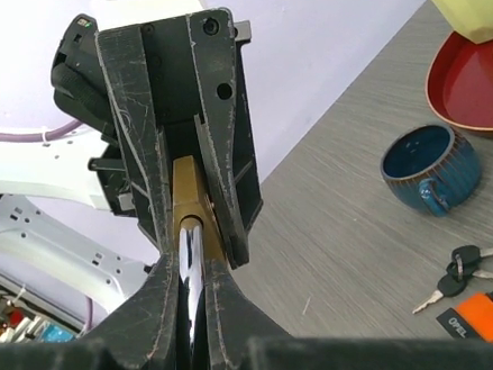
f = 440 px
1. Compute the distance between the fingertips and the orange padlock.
11.8 in.
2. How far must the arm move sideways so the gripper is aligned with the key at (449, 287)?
I'd say 8.9 in right.
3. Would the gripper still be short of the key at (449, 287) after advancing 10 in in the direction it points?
No.
